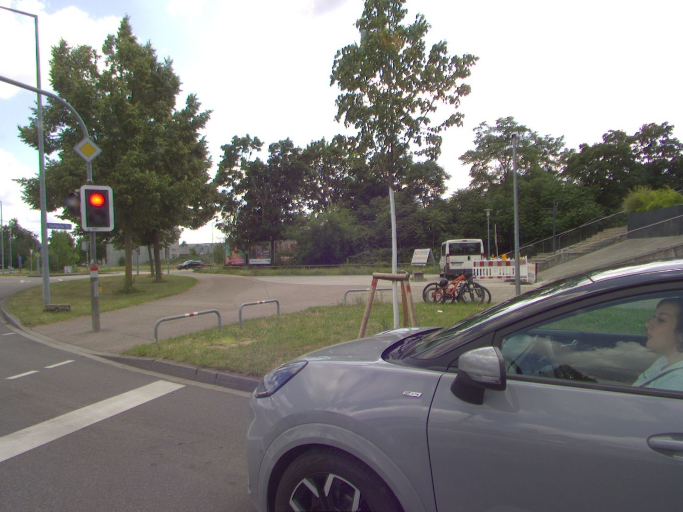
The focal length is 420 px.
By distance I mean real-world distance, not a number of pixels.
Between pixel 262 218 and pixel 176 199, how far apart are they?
3639cm

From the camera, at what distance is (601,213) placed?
3740 cm

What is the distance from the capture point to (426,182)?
49.8m

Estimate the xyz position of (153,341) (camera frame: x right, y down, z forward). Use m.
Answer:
(-3.65, 1.59, 7.99)

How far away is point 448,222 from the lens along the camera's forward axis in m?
44.5

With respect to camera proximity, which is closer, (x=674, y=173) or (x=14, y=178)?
(x=14, y=178)

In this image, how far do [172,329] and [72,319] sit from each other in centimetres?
408

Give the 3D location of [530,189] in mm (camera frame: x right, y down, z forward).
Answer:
(19119, -6504, 43039)

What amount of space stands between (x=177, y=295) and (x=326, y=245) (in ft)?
92.7

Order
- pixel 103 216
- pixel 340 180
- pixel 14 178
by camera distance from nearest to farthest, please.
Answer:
pixel 103 216 < pixel 14 178 < pixel 340 180

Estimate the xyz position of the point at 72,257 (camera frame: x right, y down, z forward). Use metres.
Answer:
(-41.24, 0.24, 63.22)

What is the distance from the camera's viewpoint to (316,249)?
45.6m

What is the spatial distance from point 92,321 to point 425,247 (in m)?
36.6

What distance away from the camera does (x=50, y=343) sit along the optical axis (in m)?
8.20

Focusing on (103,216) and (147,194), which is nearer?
(103,216)

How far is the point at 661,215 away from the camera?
18939 mm

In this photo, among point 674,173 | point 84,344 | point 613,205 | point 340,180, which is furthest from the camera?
point 340,180

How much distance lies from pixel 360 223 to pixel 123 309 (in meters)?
41.2

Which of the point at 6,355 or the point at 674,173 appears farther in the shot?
the point at 674,173

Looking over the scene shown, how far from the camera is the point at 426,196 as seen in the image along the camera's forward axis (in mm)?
48477

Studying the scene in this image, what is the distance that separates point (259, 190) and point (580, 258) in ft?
122

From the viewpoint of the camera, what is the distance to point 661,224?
18.9 m

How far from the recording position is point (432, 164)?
20.2ft
